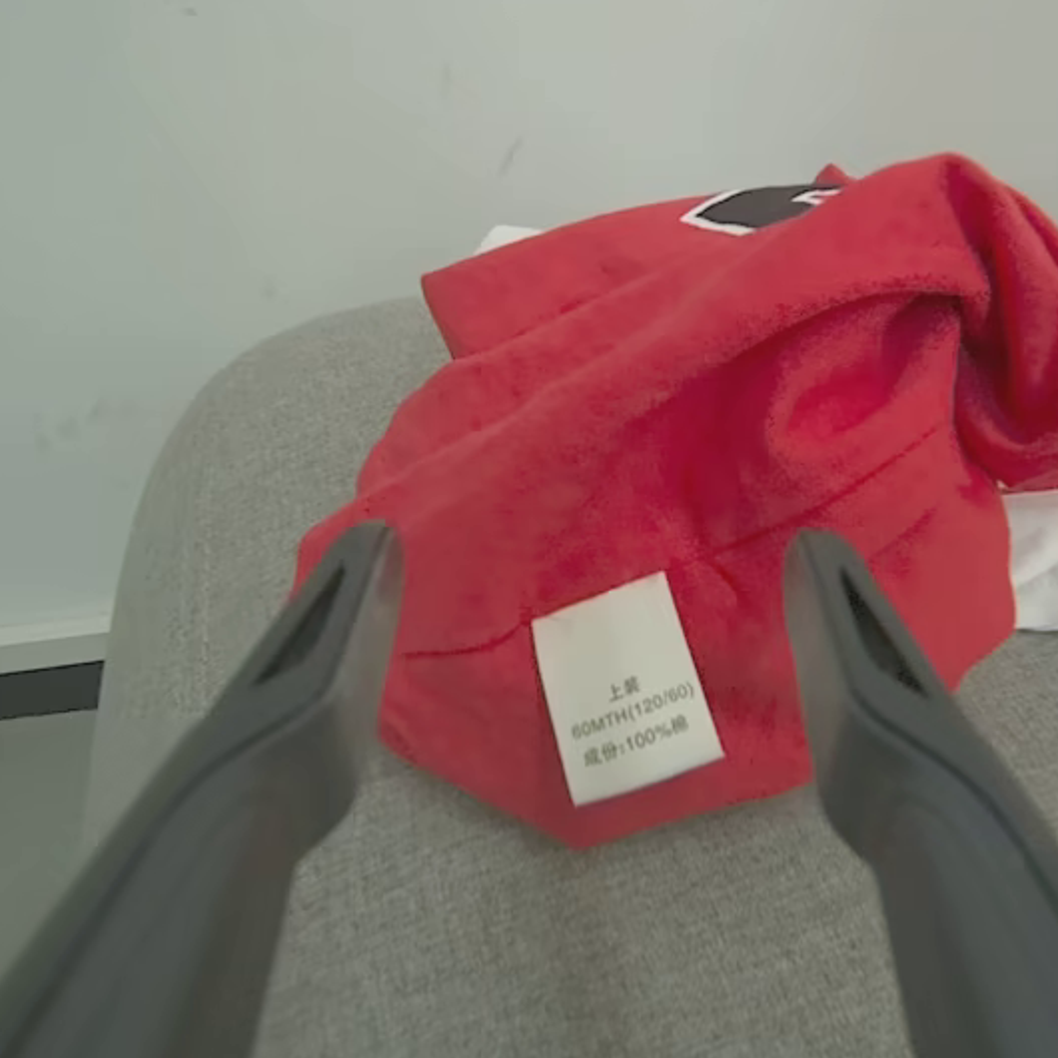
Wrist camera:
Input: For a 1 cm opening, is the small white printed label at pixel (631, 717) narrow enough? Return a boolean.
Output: False
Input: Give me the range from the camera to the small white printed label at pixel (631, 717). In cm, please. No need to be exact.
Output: About 16 cm.
